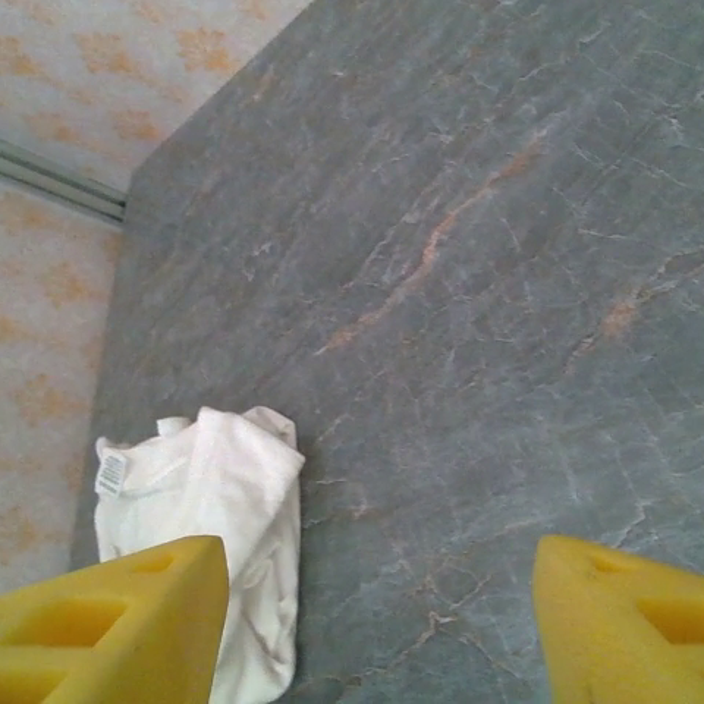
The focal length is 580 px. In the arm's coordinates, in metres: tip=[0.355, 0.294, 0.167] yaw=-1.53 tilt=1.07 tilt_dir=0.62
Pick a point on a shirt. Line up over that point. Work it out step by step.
Shirt: pixel (219, 497)
Going straight down, the gripper lands at: (691, 564)
Gap right in the image ≈ -0.215 m
Gap up in the image ≈ 0.037 m
Image right, in the arm's axes = (cos(yaw), sin(yaw)) = (cos(-1.53), sin(-1.53)) = (0.041, -0.999)
Image up, in the arm's axes = (-sin(yaw), cos(yaw)) = (0.999, 0.041)
Move = gap right × image right + gap up × image up = -0.215 × (0.041, -0.999) + 0.037 × (0.999, 0.041) = (0.028, 0.216) m
Goal = tip + move = (0.355, 0.294) + (0.028, 0.216) = (0.383, 0.510) m
Distance to move = √(0.028² + 0.216²) = 0.218 m
Lined up before moving (within 0.02 m)? 0.218 ≥ 0.02, so no
